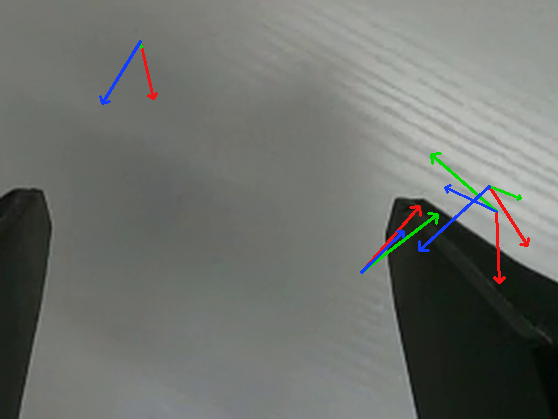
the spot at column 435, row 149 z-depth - 30cm
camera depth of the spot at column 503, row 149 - 30cm
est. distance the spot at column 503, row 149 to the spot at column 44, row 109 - 16cm
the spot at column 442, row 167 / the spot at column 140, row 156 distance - 11cm
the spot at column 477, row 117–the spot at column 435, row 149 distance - 2cm
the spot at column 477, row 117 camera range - 30cm
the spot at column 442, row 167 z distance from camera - 30cm
